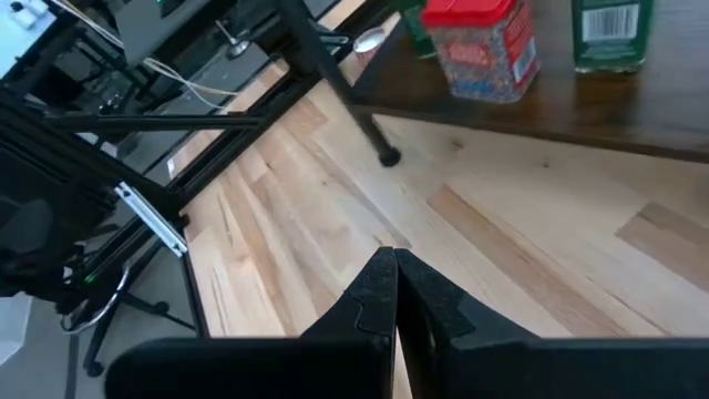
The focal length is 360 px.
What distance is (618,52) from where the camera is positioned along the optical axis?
244 mm

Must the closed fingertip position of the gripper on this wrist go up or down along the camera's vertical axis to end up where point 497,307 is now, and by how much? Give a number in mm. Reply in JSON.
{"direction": "down", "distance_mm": 76}

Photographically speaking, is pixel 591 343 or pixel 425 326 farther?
pixel 425 326

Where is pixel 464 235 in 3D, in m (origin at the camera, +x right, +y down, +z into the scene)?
(0.106, 0.035, 0.371)

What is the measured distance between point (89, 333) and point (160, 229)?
1.89 metres

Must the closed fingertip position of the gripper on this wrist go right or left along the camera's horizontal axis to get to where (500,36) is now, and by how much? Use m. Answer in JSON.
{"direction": "right", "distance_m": 0.082}

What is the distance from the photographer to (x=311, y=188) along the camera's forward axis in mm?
518

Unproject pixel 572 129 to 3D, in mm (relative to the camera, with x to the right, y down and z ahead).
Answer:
(145, -50, 247)

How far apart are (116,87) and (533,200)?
3.79m

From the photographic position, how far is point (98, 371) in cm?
172.3

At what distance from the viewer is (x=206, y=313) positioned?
492 millimetres

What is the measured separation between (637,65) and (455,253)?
21.1 cm

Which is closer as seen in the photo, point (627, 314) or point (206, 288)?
point (627, 314)

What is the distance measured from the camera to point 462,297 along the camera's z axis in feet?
0.24

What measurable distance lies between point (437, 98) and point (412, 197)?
0.459 feet

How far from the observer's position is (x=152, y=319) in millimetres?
1732

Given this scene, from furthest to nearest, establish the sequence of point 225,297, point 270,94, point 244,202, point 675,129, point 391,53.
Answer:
point 270,94 → point 244,202 → point 225,297 → point 391,53 → point 675,129

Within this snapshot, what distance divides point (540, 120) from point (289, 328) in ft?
1.09

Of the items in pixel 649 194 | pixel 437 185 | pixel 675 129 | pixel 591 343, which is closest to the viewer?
pixel 591 343

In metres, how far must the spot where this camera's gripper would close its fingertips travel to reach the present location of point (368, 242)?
0.32

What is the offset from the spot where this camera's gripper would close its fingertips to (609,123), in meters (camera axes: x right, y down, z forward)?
(0.154, -0.070, 0.127)

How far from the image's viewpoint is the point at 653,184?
311 millimetres

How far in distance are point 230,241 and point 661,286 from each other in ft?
1.67

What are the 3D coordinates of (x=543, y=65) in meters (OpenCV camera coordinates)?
(0.144, -0.108, 0.284)

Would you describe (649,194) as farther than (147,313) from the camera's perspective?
No

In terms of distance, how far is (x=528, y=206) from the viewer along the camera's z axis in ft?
1.16

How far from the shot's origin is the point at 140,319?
5.812 feet
